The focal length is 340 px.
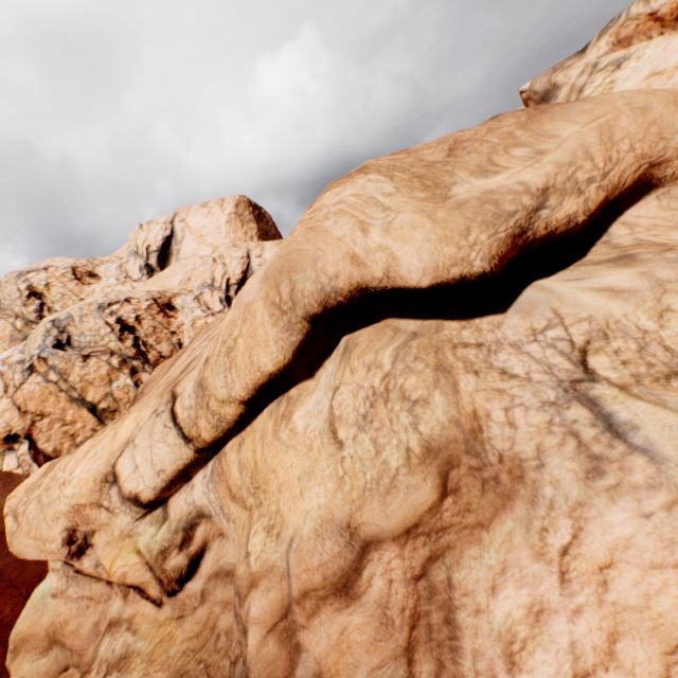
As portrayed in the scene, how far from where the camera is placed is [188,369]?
30.5 ft

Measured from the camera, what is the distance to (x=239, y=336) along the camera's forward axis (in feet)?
23.5

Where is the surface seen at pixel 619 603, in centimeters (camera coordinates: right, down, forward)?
(314, 296, 379)

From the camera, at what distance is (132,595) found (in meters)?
8.93

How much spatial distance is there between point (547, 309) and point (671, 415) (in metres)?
2.59

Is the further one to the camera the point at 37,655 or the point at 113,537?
the point at 37,655

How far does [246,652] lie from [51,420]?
34.8 metres

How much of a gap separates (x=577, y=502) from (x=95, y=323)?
40398 millimetres

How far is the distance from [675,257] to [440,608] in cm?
684

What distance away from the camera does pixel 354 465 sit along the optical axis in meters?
6.42

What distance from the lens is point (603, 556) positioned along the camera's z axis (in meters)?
3.87

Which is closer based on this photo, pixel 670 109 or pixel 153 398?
pixel 670 109

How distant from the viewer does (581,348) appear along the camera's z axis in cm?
582

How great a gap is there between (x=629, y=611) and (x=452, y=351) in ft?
13.1

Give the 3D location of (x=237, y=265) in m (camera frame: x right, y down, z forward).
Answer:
(-13.32, -9.69, 44.62)

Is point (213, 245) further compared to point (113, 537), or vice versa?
point (213, 245)

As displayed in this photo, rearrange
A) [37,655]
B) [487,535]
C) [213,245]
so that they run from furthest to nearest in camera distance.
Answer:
[213,245] > [37,655] > [487,535]

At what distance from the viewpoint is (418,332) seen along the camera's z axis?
689 centimetres

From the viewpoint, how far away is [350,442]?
6422 mm

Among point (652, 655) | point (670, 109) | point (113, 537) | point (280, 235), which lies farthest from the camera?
point (280, 235)

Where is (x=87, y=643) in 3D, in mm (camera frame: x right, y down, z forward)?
(-6836, 8275, 9211)

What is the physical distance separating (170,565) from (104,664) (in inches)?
152

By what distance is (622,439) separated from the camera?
4395mm
